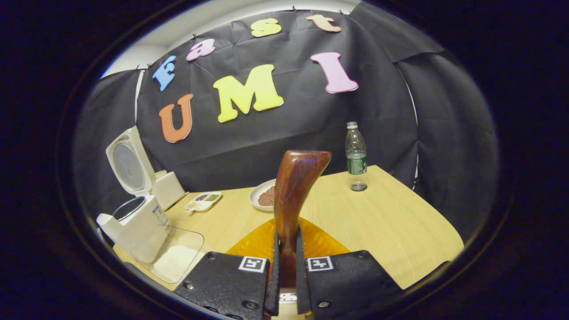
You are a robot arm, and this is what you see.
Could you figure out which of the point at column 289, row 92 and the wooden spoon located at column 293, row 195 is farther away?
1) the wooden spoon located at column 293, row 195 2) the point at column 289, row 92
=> 2) the point at column 289, row 92
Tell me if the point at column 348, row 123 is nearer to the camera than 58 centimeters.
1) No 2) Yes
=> 2) Yes
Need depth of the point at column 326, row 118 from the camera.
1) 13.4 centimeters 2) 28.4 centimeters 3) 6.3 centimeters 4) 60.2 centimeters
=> 4) 60.2 centimeters
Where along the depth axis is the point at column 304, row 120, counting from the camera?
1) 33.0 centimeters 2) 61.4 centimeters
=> 2) 61.4 centimeters
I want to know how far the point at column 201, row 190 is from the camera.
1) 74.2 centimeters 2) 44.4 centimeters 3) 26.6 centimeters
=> 1) 74.2 centimeters
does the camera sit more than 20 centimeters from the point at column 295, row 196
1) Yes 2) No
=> 2) No
